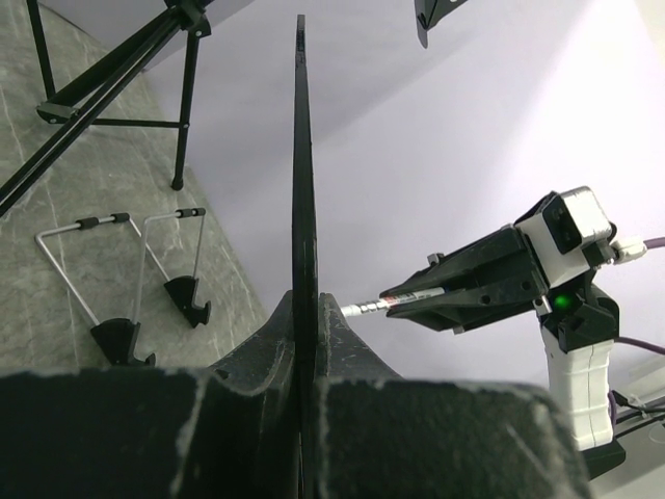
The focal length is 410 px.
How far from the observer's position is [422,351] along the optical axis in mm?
817

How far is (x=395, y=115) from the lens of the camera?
0.784 meters

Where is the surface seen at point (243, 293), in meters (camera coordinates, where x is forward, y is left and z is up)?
(0.748, 0.160, -0.076)

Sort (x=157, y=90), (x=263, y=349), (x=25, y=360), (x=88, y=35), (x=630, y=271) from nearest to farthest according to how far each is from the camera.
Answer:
(x=263, y=349)
(x=25, y=360)
(x=88, y=35)
(x=630, y=271)
(x=157, y=90)

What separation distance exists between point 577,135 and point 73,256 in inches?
32.63

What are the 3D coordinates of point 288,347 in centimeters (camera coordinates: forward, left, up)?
(9.2, 1.0, -2.2)

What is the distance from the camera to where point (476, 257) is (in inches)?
13.32

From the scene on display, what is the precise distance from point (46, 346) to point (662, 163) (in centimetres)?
96.9

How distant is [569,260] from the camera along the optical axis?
0.316 m

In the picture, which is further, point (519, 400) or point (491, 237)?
point (491, 237)

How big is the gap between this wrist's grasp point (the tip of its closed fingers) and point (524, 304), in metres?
0.249

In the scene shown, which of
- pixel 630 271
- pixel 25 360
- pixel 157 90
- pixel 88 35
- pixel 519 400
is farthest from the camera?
pixel 157 90

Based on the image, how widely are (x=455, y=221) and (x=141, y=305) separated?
0.573 m

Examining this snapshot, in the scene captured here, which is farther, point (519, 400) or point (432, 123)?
point (432, 123)

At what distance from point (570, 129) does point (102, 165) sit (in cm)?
78.9

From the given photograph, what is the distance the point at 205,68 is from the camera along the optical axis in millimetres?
816

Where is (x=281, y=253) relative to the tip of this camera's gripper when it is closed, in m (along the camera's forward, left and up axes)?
(0.681, 0.096, 0.016)

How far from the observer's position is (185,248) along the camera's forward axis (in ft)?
2.058

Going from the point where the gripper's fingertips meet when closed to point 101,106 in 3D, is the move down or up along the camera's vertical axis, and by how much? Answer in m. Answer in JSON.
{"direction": "up", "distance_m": 0.142}

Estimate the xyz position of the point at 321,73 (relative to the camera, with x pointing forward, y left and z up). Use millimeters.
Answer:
(792, 18, 349)

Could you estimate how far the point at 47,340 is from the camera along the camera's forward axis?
337 mm

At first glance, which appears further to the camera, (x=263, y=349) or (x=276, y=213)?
(x=276, y=213)

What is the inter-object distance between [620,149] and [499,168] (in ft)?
0.724

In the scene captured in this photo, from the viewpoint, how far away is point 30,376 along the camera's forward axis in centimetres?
3.5

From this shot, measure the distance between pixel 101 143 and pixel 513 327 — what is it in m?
0.774

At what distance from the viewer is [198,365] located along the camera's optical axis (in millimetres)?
516

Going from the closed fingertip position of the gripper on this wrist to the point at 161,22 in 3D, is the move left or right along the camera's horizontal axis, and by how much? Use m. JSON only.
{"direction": "left", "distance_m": 0.159}
